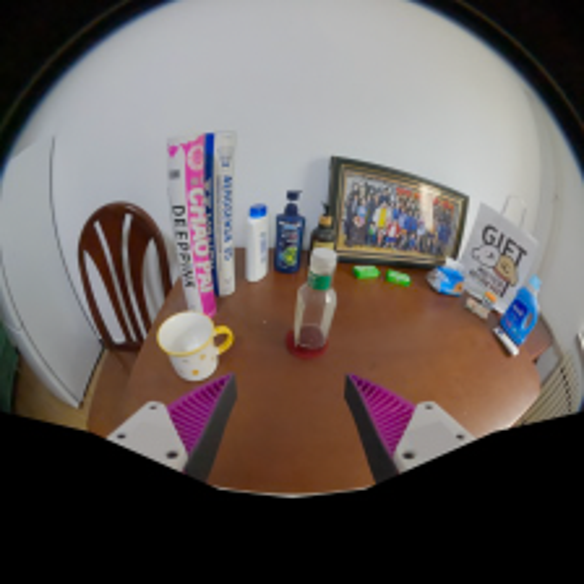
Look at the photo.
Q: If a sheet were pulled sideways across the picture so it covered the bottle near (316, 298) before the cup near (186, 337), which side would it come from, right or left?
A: right
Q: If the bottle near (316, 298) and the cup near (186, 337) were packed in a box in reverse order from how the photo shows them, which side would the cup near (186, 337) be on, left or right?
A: right
